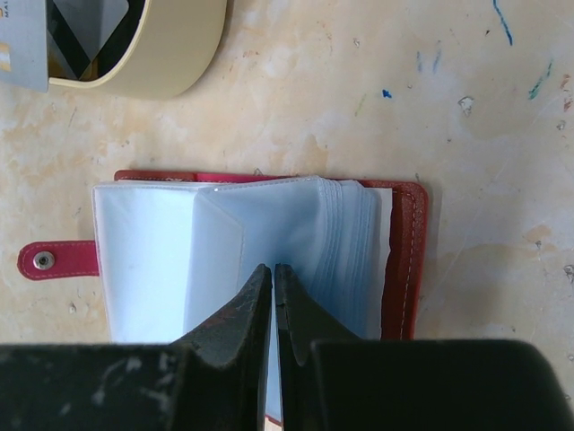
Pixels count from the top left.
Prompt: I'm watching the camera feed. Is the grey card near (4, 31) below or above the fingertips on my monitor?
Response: above

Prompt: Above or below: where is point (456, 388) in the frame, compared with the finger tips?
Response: below

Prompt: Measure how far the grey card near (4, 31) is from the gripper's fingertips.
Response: 15.3 cm

